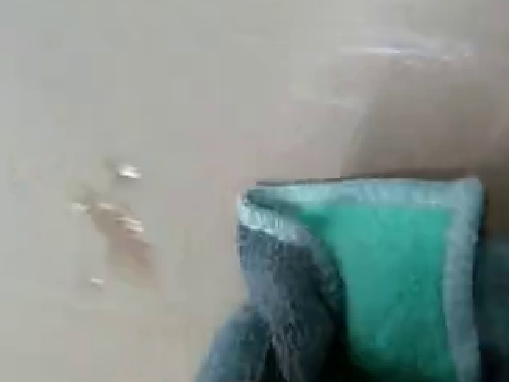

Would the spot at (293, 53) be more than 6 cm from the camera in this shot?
Yep.
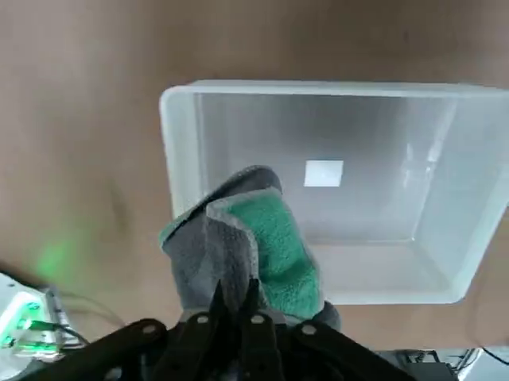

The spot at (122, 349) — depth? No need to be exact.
9 cm.
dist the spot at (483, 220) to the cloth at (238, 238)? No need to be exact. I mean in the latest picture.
30 cm.
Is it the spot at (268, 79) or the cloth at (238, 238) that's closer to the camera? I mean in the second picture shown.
The cloth at (238, 238).
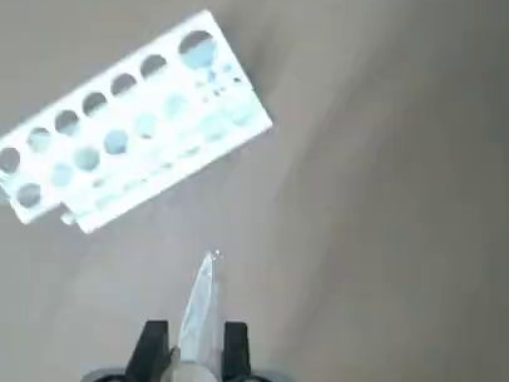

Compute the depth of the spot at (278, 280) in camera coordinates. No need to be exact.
49 cm.
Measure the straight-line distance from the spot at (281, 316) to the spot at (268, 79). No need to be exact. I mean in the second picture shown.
27 cm.
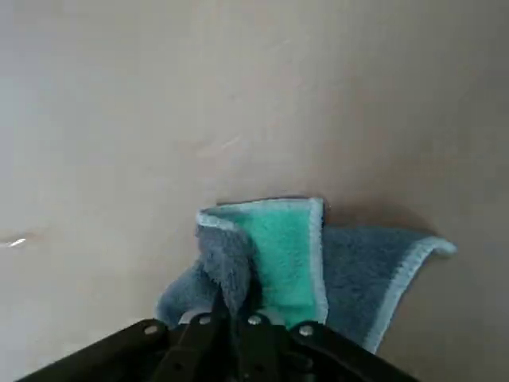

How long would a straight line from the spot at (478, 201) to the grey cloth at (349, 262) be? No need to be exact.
6 cm.
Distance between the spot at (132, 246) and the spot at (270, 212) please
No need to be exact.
10 cm.
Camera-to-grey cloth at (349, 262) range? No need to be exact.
13 cm.
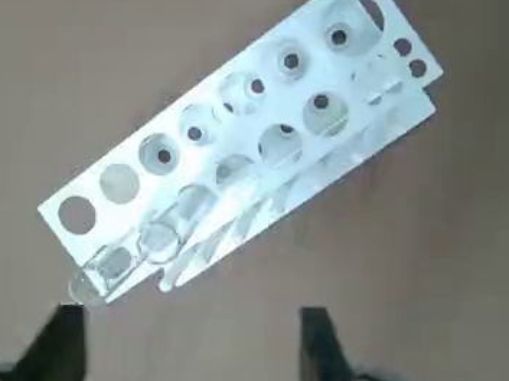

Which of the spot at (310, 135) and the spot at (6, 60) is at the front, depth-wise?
The spot at (310, 135).
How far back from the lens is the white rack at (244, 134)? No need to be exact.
29 cm.
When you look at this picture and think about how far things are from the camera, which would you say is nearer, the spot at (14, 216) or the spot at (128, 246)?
The spot at (128, 246).
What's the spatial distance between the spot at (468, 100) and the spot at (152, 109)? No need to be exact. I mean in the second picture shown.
35 cm.
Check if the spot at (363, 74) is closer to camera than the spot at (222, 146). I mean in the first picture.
Yep.
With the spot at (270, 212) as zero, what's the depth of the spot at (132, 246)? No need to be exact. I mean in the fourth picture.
6 cm.
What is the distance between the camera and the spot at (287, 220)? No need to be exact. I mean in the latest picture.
40 cm.
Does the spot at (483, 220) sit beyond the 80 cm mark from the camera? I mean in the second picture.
Nope.
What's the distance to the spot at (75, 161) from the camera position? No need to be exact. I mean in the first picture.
19 cm.
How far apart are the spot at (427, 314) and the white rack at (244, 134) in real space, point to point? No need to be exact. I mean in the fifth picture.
20 cm.
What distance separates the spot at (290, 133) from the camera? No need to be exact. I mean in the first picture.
14 cm.
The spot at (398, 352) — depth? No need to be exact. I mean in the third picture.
49 cm.
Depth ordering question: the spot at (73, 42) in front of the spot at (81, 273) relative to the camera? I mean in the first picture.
Yep.
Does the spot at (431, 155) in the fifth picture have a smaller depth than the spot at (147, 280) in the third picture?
Yep.
